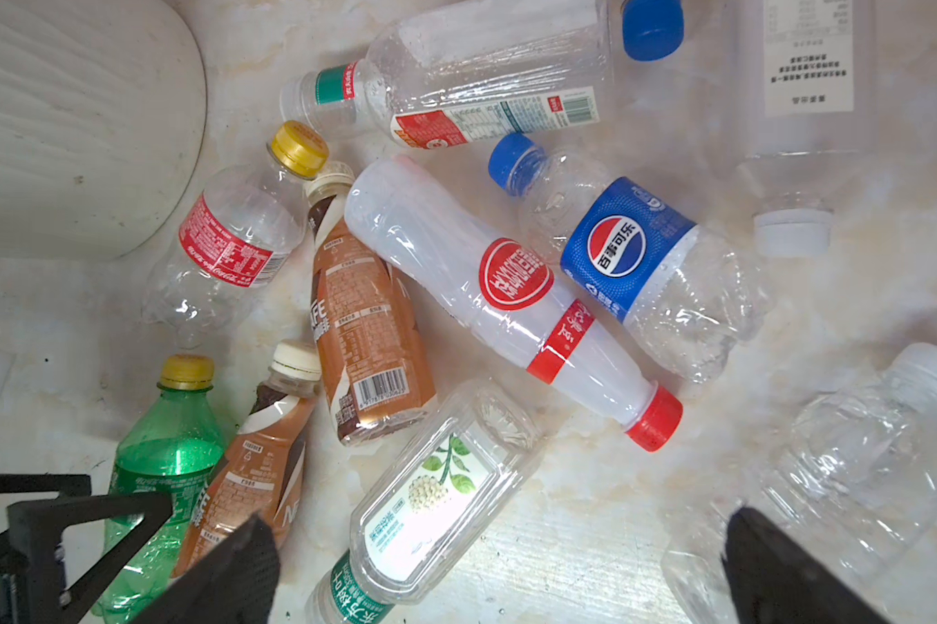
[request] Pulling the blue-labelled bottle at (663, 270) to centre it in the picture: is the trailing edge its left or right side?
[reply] Right.
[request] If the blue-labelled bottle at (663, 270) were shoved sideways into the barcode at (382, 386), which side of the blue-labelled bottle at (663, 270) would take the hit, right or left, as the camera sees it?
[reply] Left.
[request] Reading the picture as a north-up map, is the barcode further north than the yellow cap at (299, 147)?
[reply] No.
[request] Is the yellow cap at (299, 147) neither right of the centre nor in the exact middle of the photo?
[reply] Yes.
